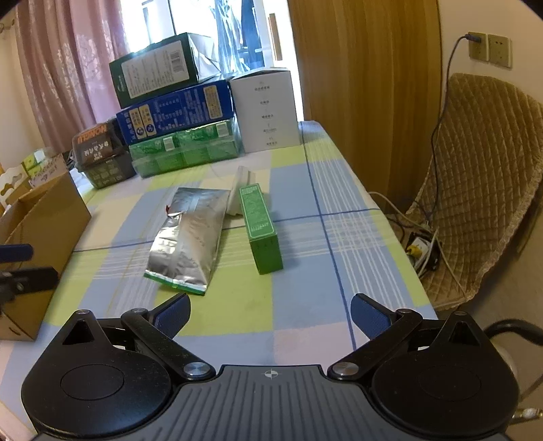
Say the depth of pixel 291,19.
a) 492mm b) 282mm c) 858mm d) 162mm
a) 492mm
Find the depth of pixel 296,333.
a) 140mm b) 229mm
b) 229mm
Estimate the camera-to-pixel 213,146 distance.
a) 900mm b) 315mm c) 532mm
c) 532mm
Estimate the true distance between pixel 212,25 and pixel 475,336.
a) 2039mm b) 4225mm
a) 2039mm
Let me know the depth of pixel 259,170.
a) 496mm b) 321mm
a) 496mm
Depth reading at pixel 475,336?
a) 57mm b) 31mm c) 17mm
a) 57mm
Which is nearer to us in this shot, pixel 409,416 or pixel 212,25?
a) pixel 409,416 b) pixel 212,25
a) pixel 409,416
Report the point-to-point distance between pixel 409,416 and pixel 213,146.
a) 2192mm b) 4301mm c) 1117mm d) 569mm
d) 569mm
